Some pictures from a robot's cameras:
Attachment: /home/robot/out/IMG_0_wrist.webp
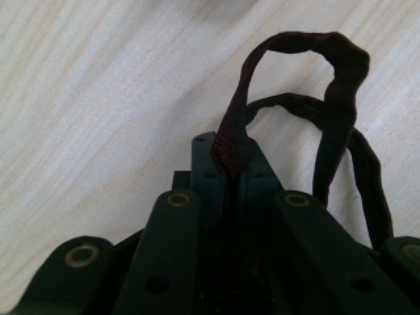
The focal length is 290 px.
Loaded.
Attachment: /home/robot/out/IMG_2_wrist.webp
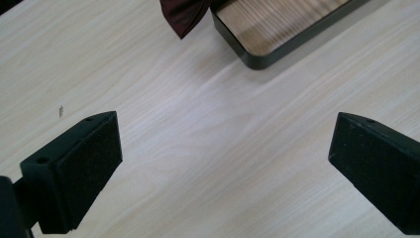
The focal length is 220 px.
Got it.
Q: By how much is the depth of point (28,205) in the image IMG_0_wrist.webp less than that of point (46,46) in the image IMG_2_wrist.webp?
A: 18.6 centimeters
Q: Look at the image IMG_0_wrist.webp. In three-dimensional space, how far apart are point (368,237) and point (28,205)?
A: 13.9 centimeters
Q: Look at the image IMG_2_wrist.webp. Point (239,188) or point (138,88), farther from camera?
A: Point (138,88)
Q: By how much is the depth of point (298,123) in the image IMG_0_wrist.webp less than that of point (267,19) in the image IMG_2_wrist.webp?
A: 13.9 centimeters
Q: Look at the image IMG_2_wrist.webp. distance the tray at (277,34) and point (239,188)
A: 17.3 centimeters
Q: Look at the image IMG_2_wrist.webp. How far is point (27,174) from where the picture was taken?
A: 5.6 centimeters
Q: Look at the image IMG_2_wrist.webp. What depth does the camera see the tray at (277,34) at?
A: 24.1 centimeters
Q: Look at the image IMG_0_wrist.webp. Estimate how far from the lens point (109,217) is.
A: 11.7 centimeters
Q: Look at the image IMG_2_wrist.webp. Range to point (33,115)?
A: 27.7 centimeters
